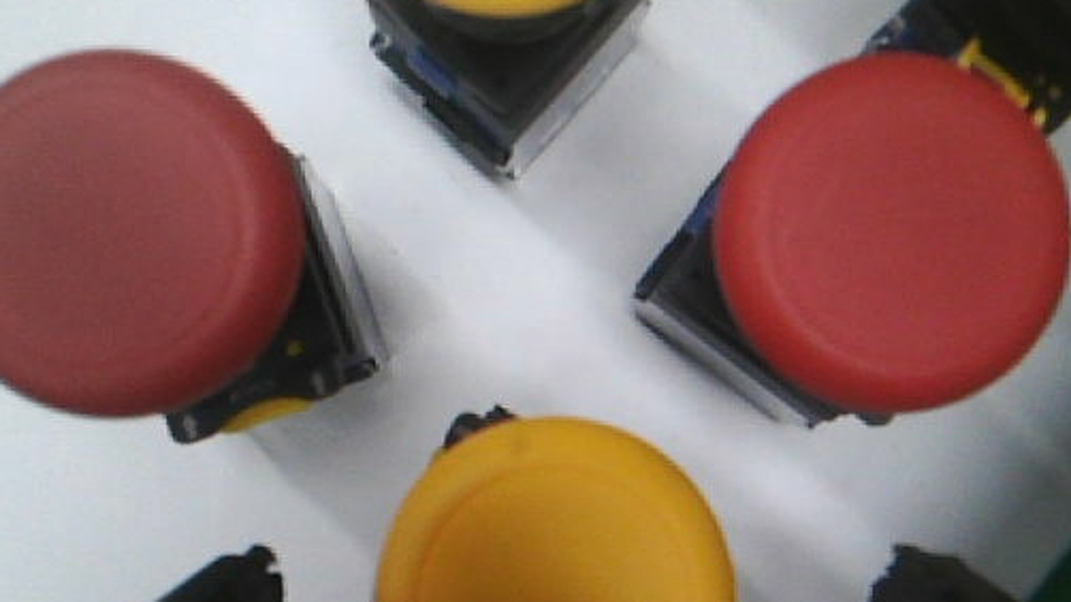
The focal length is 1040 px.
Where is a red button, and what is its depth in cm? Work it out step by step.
Pixel: (116, 216)
Opposite edges: (115, 52), (115, 415)
Span in pixels = 415 − 52 = 363 px
Physical span ≈ 3.8 cm
Depth = focal length × physical span / span in pixels = 1040 × 3.8 / 363 = 10.9 cm
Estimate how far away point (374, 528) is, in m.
0.182
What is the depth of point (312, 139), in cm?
18.4
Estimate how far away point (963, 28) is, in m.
0.152
